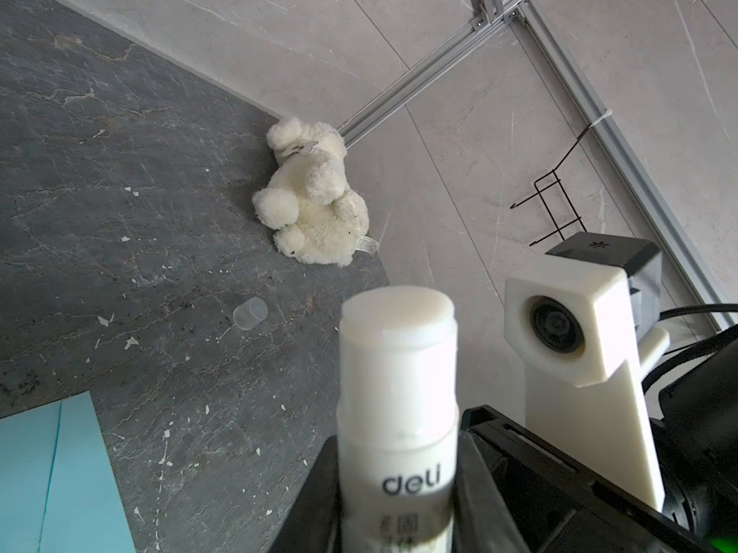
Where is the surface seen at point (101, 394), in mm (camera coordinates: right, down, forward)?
(-187, 77, 279)

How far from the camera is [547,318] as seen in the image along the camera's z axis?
0.11 metres

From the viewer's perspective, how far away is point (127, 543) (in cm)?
25.7

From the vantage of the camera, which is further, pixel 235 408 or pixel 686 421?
pixel 235 408

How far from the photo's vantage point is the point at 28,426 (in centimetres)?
24.2

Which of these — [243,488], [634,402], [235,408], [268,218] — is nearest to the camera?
[634,402]

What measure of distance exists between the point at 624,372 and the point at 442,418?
0.250 feet

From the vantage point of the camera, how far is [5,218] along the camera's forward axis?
27.7 centimetres

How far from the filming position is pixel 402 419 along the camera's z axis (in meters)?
0.07

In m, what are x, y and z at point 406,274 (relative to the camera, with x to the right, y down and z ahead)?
(0.087, -0.007, 0.798)

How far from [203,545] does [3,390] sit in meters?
0.16

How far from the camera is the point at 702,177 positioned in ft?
1.74

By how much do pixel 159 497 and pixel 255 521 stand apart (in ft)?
0.28

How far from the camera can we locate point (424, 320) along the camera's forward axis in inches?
2.53

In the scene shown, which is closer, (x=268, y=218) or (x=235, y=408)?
(x=235, y=408)

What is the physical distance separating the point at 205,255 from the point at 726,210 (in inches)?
29.47

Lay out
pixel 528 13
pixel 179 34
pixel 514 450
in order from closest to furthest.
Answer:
pixel 514 450
pixel 179 34
pixel 528 13

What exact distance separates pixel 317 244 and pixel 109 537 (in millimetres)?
333

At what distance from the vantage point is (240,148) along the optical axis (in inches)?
21.03

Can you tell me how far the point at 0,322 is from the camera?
0.829 feet

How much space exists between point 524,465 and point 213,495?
273 mm

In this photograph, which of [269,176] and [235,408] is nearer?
[235,408]

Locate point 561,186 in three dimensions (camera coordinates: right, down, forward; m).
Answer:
(0.358, -0.157, 0.636)
